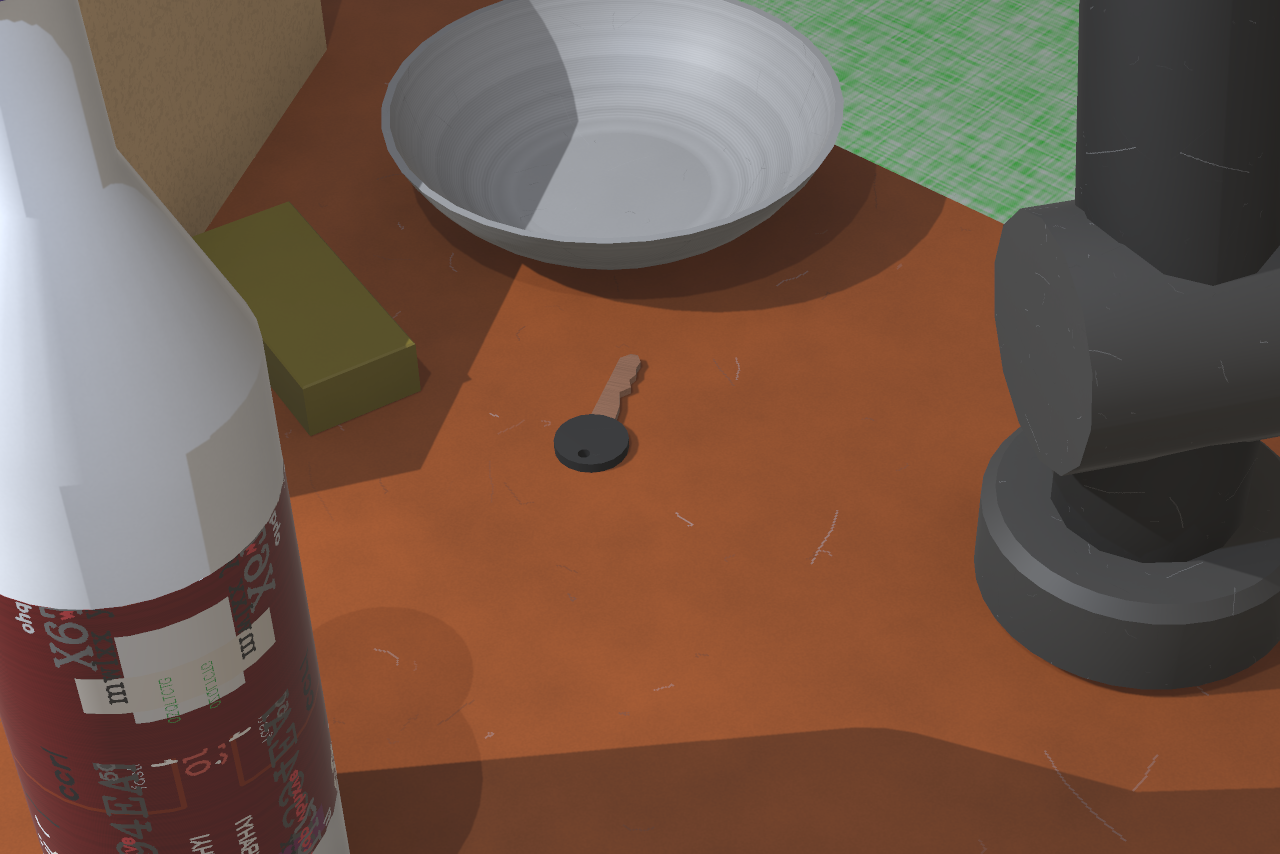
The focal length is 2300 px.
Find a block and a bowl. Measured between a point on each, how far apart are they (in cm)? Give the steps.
Block: pixel (313, 319), depth ≈ 76.4 cm
Bowl: pixel (612, 125), depth ≈ 87.5 cm
Gap across the image ≈ 12.6 cm
Depth gap = 87.5 − 76.4 = 11.1 cm
Straight-line distance = √(gap across the image² + depth gap²) = √(12.6² + 11.1²) = 16.8 cm
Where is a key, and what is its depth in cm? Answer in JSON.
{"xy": [599, 428], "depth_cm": 74.7}
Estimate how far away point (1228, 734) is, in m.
0.651
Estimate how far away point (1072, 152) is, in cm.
225.1
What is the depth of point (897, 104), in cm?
231.9
